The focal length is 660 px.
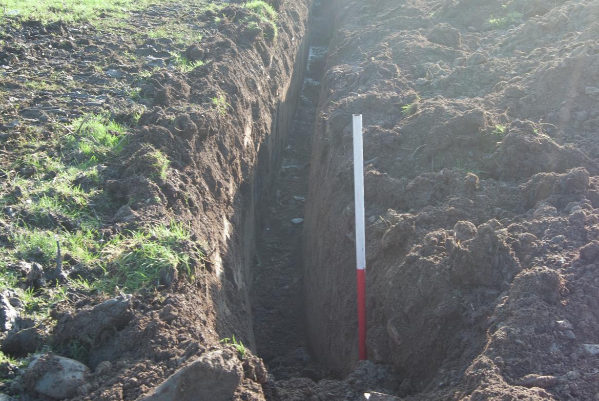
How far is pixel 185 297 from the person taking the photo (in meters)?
3.77

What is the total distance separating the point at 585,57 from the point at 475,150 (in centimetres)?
167

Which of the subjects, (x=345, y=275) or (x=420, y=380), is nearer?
(x=420, y=380)

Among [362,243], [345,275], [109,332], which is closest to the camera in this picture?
[109,332]

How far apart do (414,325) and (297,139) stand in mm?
5645

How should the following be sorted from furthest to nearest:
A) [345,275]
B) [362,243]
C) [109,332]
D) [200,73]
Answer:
[200,73]
[345,275]
[362,243]
[109,332]

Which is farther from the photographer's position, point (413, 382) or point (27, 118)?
point (27, 118)

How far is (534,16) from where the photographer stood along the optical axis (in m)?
7.88

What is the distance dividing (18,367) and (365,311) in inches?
81.8

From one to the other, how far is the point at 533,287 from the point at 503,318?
9.8 inches

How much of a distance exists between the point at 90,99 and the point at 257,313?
8.28 feet

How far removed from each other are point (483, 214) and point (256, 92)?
365 cm

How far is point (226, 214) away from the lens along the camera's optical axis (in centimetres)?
562

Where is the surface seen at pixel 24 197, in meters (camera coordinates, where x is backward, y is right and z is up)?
(-4.41, -1.81, 0.02)

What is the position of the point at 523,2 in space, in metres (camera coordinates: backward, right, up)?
(-8.16, 2.83, 2.49)

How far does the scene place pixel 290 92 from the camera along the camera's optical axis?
937cm

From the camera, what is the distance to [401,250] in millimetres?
4512

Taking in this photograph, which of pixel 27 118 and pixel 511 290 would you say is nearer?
pixel 511 290

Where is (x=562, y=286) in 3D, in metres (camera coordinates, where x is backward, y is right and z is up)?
(-3.53, 1.40, -0.46)

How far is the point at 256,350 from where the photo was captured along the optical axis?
5.00 meters

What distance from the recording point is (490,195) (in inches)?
184

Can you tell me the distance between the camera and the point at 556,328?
3342 millimetres

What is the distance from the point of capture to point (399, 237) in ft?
14.9
